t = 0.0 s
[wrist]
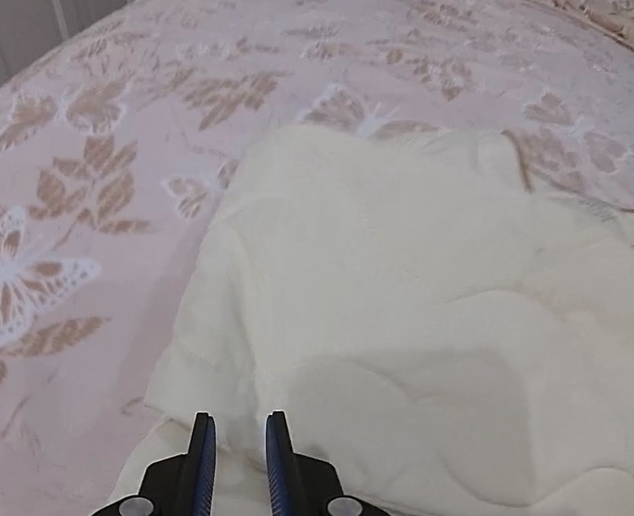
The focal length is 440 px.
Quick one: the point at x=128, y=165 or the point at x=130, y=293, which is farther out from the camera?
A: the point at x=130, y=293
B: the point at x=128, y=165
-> B
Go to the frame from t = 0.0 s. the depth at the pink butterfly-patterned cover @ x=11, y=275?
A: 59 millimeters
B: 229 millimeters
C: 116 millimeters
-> B
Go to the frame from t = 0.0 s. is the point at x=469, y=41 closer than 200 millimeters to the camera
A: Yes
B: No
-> B
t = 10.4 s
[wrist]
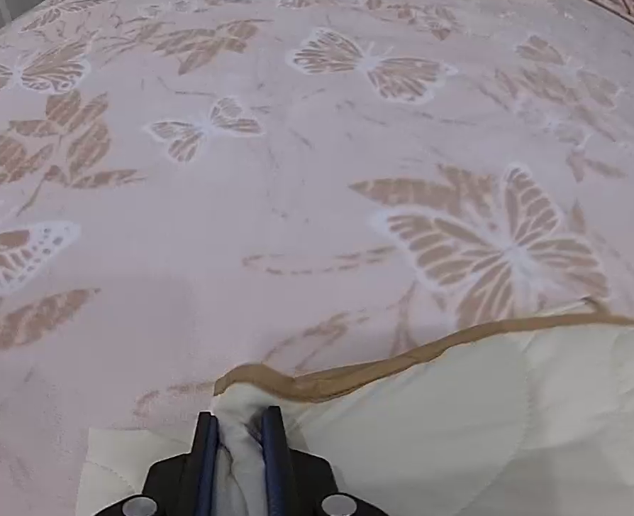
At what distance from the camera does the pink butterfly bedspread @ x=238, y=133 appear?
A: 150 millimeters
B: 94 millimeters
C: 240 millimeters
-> C
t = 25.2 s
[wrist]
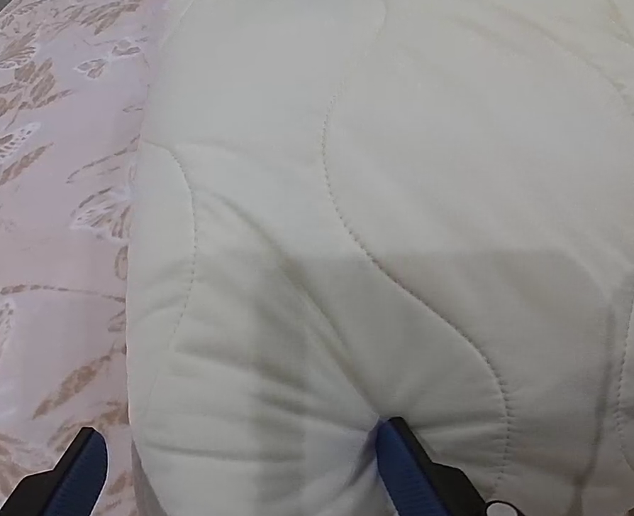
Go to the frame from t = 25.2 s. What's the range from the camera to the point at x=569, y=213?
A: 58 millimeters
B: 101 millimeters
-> B
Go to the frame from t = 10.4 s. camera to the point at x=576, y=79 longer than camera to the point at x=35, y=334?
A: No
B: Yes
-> B
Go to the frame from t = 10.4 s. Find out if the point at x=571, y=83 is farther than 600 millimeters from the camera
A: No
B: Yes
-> A
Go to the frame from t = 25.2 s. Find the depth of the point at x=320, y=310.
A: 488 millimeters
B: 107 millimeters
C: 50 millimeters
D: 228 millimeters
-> B
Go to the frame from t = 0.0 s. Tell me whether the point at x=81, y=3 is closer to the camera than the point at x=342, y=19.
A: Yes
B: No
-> B
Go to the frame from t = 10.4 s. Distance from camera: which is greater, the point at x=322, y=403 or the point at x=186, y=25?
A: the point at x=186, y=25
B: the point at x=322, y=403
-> A
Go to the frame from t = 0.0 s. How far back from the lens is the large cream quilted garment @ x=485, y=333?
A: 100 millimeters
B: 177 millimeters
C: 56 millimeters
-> B
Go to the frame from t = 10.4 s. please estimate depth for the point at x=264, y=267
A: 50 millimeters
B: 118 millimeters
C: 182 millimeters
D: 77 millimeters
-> C
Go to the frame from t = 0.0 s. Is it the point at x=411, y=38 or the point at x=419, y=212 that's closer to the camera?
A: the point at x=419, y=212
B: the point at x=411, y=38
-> A
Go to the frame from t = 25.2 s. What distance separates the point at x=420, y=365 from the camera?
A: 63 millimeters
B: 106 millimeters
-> B
